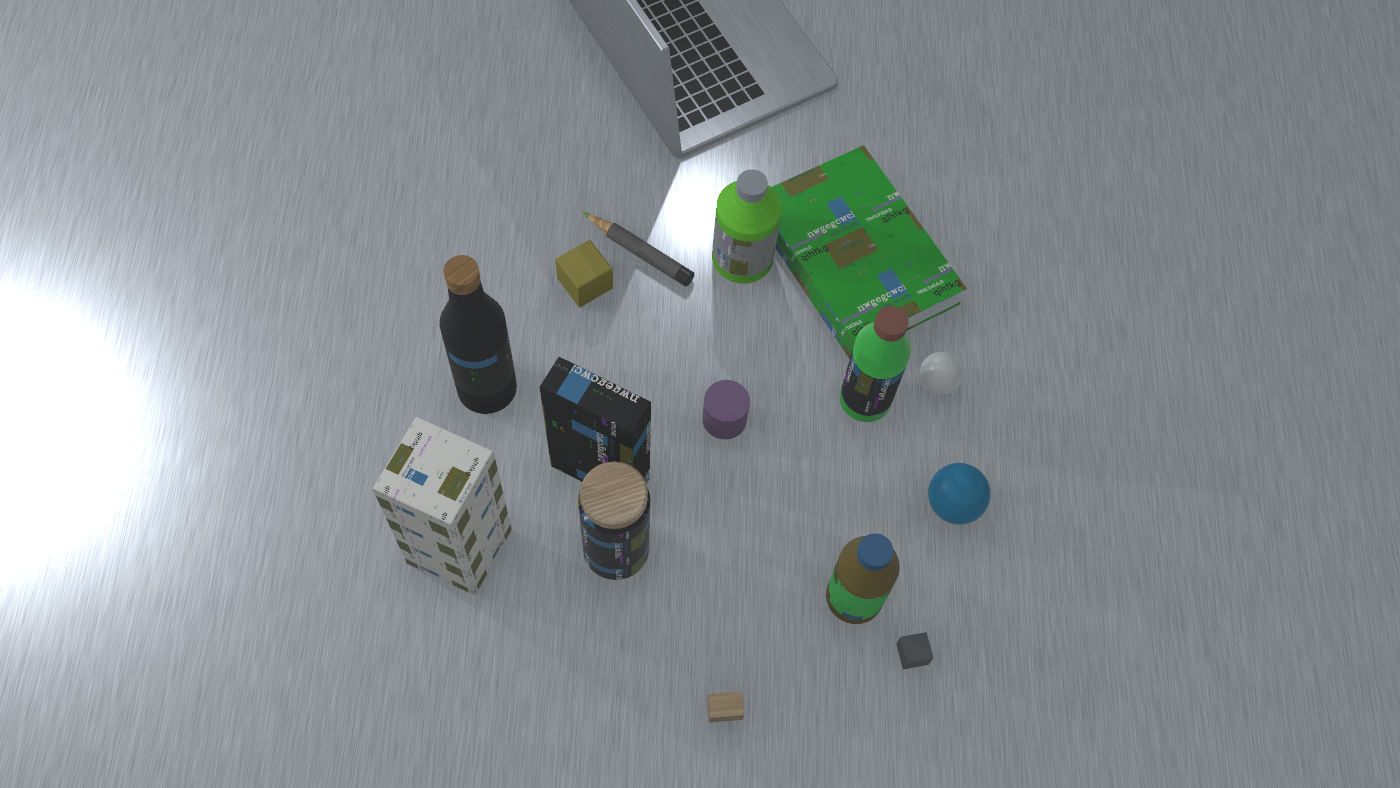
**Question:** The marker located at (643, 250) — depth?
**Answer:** Roughly 4.8 feet.

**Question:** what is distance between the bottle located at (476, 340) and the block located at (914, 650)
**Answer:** That's roughly 1.6 feet.

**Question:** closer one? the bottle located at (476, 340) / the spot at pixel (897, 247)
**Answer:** Looks like the bottle located at (476, 340).

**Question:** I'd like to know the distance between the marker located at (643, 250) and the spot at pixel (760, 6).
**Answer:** approx 1.2 feet

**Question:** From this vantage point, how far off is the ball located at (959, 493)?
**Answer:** Depth: 4.4 feet.

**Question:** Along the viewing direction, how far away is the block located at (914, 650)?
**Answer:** Approximately 4.2 feet.

